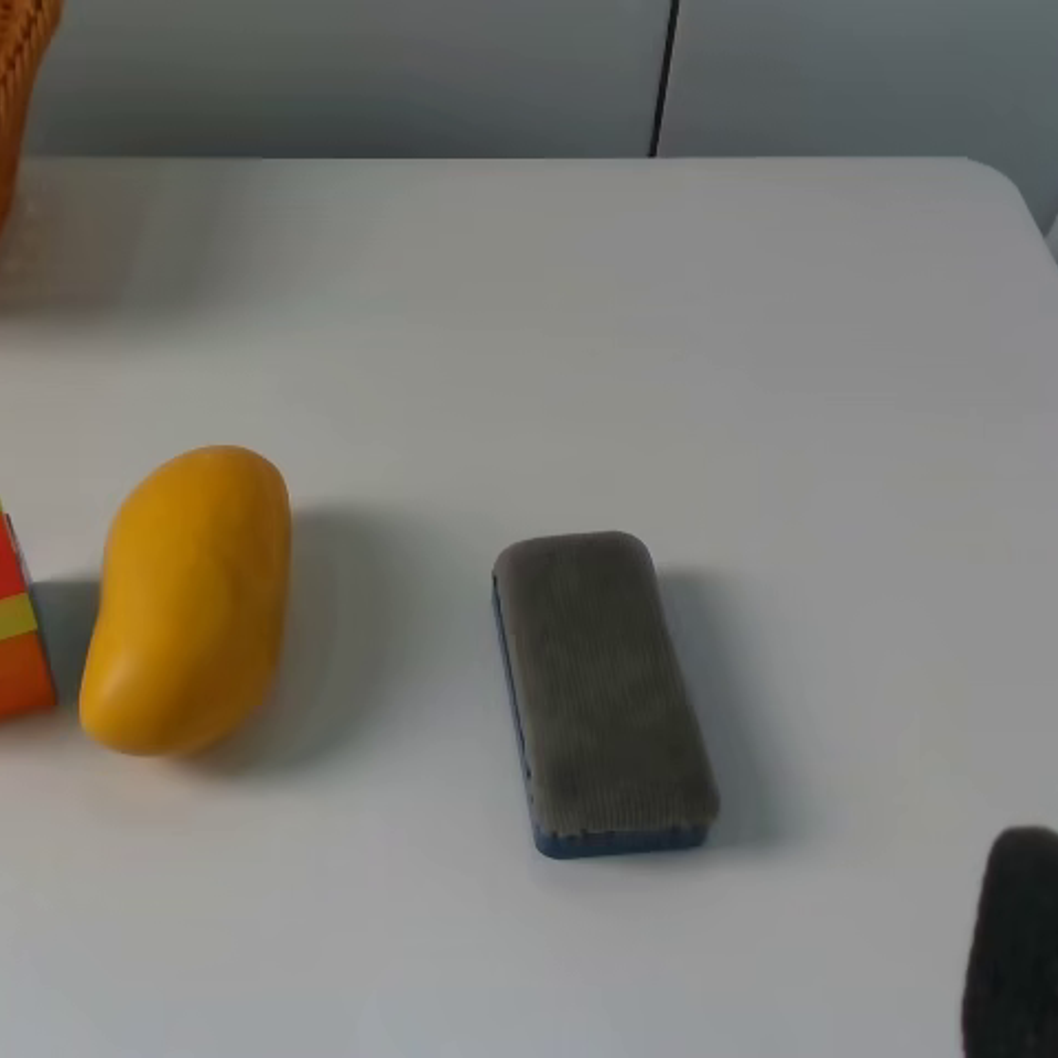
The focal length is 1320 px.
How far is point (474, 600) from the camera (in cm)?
47.7
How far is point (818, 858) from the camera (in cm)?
41.2
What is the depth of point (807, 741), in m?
0.44
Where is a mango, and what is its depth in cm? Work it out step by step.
Position in the image: (190, 627)
Edge pixels: (101, 586), (283, 618)
Size in pixels = √((283 - 101)² + (618 - 586)²) = 185 px
True size ≈ 5.8 cm
Distance = focal length × true size / size in pixels = 1320 × 5.8 / 185 = 41.4 cm
